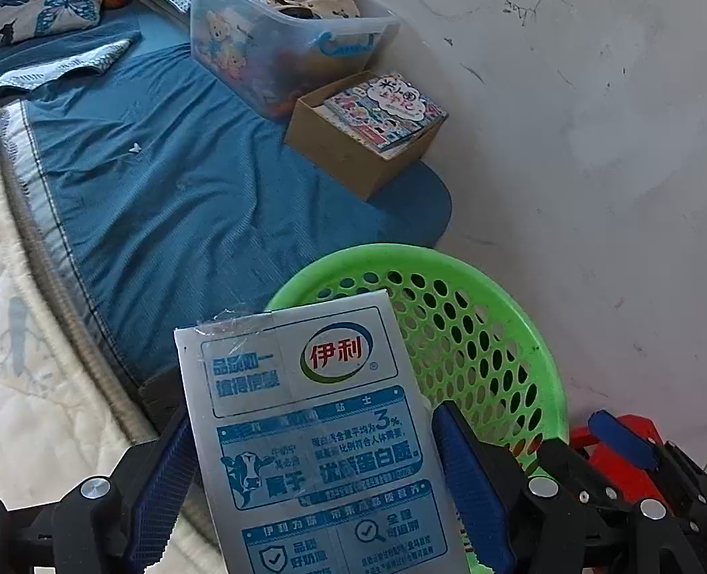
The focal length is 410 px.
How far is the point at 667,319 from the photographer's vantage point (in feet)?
2.170

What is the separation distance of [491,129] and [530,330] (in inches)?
22.65

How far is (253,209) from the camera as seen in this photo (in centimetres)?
66.3

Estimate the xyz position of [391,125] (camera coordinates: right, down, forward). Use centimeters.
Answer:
(8.0, -31.8, 77.2)

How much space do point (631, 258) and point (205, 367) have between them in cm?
82.8

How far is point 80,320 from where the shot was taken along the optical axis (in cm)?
20.0

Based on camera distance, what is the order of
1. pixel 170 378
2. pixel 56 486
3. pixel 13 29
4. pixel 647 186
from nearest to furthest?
pixel 56 486, pixel 170 378, pixel 647 186, pixel 13 29

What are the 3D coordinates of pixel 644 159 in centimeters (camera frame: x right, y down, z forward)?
(52.9, -23.2, 58.1)

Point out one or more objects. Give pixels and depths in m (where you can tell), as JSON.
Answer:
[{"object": "blue sheet", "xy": [182, 181], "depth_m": 0.645}, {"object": "green perforated basket", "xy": [485, 329], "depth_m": 0.375}, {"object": "clear storage bin", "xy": [277, 27]}, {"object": "silver-blue milk carton", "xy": [317, 482], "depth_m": 0.097}]

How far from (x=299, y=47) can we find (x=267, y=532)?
2.560ft

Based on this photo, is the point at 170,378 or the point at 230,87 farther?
the point at 230,87

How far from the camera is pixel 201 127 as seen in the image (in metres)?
0.724

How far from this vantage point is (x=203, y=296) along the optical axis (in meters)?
0.565

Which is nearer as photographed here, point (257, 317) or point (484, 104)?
point (257, 317)

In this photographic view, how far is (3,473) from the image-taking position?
13.0 cm

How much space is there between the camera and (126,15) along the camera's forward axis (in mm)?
915

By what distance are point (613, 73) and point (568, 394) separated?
0.740 meters

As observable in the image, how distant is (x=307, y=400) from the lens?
0.347ft
